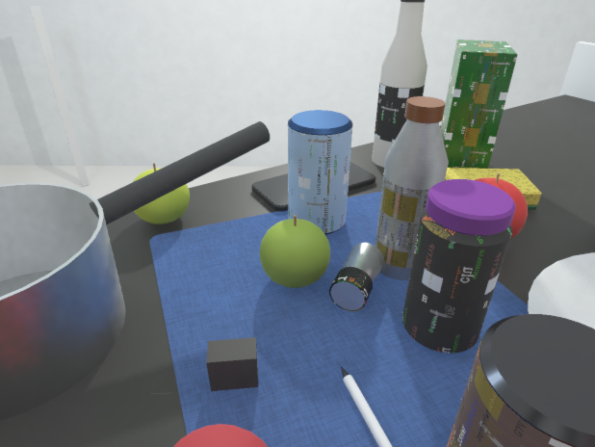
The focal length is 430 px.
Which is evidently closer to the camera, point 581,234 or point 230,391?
point 230,391

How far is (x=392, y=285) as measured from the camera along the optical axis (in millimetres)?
407

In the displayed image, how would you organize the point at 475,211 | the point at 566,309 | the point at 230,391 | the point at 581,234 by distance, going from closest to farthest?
the point at 475,211
the point at 230,391
the point at 566,309
the point at 581,234

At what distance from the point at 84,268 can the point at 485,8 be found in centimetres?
262.6

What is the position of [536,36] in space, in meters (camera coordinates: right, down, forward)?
(1.327, -1.039, 2.406)

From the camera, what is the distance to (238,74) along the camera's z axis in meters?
2.510

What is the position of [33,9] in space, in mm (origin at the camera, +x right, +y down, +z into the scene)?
(-1254, -1017, 2055)

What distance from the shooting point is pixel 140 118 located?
2647 millimetres

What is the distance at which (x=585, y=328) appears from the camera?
0.211 meters

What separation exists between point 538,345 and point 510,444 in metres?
0.046

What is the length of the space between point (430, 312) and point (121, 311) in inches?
9.72

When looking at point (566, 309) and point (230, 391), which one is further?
point (566, 309)

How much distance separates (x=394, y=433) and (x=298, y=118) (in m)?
0.296

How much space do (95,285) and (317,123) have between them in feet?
0.805

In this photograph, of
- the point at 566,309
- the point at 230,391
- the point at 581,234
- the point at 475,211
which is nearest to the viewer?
the point at 475,211

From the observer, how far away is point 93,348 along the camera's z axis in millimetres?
320

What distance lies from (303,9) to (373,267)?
7.481ft

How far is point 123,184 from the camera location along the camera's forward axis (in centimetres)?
258.4

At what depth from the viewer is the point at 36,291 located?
0.264 m

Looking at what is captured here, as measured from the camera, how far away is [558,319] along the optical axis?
217 millimetres

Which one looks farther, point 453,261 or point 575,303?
point 575,303

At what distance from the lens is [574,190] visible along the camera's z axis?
0.574 m

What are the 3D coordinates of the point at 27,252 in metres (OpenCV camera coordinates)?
(-0.252, 0.027, 0.404)
